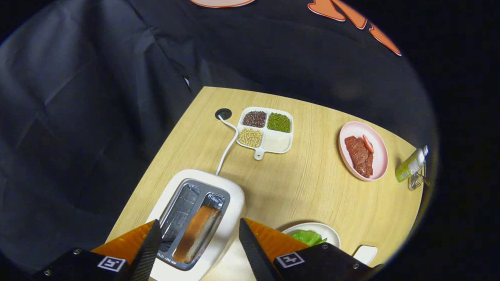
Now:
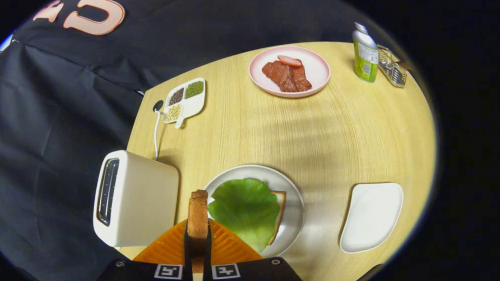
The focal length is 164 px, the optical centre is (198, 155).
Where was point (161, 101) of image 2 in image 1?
[227, 110]
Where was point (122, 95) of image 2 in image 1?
[167, 75]
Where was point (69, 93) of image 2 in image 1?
[115, 46]
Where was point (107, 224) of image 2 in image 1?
[183, 268]
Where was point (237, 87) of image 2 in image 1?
[321, 144]
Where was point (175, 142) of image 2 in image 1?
[245, 170]
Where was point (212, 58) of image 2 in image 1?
[291, 90]
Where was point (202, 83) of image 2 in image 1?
[289, 120]
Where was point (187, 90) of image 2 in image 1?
[270, 118]
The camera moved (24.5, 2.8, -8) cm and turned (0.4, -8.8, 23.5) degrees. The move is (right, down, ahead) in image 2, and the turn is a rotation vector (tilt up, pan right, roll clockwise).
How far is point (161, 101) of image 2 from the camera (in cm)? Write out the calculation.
In image 1: (227, 110)
Lens distortion: too large to triangulate
Depth by eye ≈ 58.4 cm
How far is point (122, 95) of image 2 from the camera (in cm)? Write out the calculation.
In image 1: (167, 75)
Lens distortion: too large to triangulate
Depth by eye ≈ 84.9 cm
